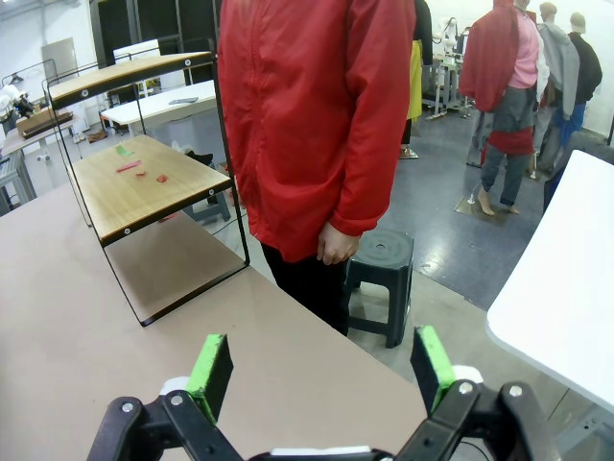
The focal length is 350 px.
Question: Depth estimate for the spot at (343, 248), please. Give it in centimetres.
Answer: 63.3

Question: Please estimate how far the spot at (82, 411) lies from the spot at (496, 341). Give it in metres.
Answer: 0.577

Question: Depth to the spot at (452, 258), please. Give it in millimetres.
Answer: 1855

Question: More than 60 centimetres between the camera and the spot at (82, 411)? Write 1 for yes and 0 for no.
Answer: 0

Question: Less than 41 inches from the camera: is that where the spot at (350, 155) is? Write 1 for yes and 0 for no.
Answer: 1

